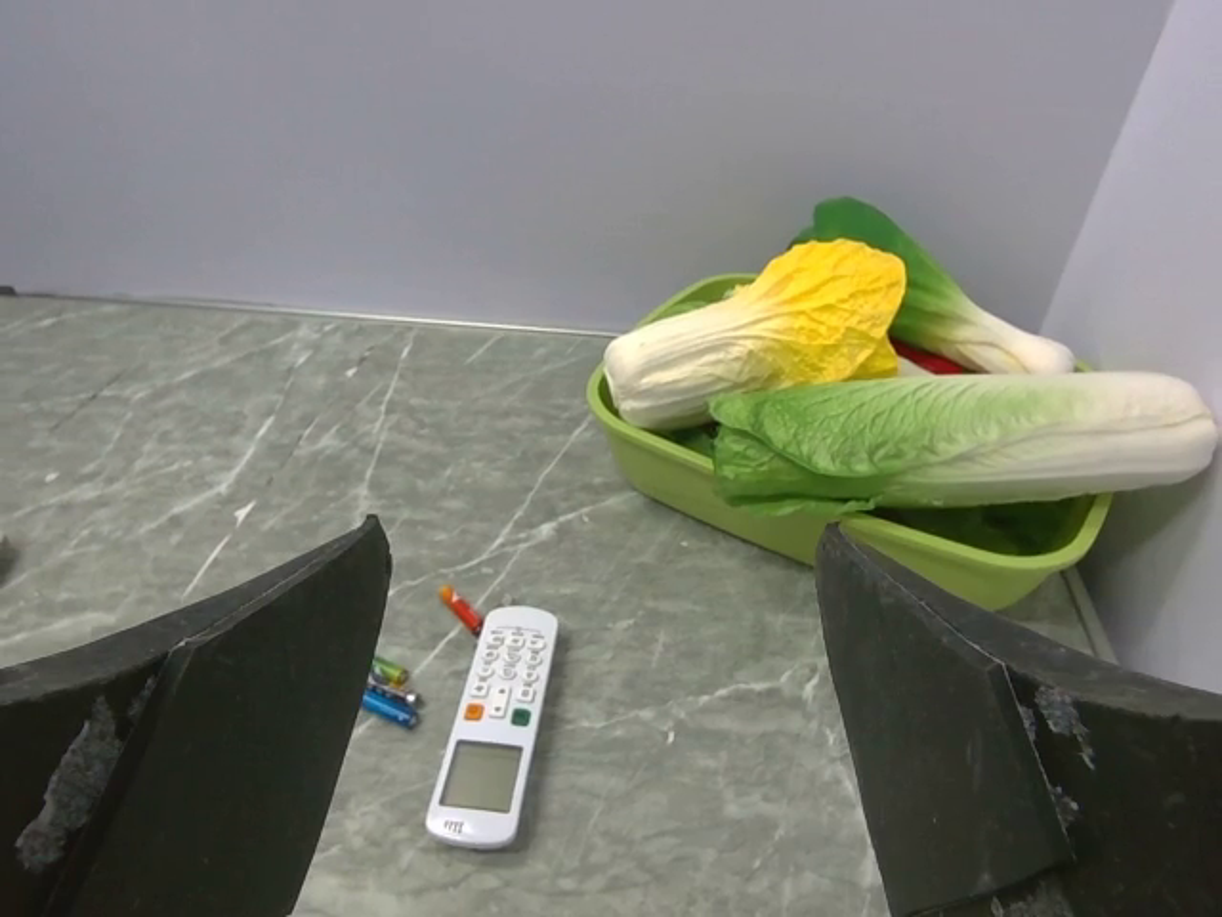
Figure out the length of the wider white remote. In centimeters, please.
14.3 cm
width of the wider white remote (centimeters)?
4.5 cm
